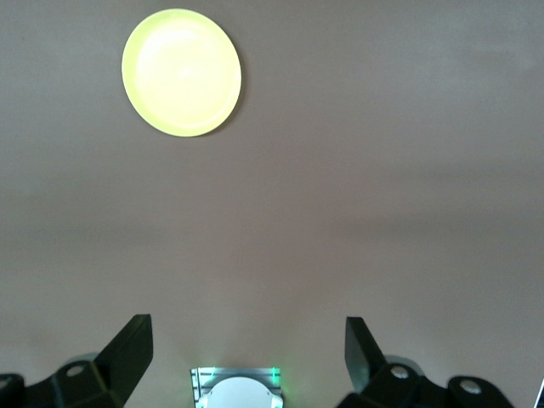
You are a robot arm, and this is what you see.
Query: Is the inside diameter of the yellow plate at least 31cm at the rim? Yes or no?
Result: no
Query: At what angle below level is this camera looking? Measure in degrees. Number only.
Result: 72
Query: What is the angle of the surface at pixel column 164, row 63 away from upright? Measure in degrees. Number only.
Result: 89
